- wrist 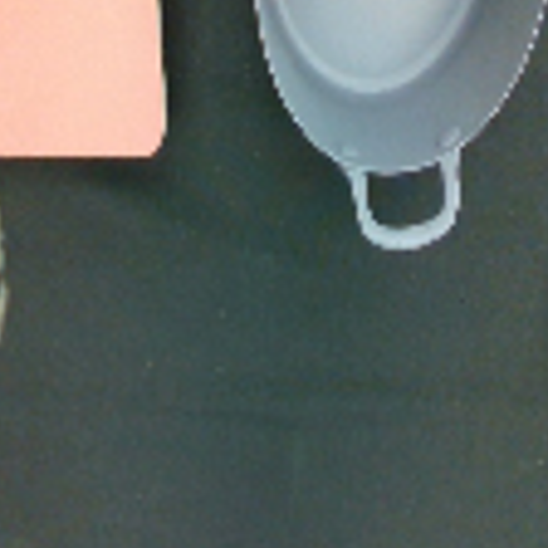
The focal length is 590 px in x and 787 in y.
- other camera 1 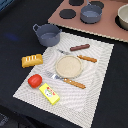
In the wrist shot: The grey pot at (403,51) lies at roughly 286 mm from the camera.
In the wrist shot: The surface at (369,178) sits 302 mm from the camera.
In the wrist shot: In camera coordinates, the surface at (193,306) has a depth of 320 mm.
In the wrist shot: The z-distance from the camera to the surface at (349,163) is 248 mm.
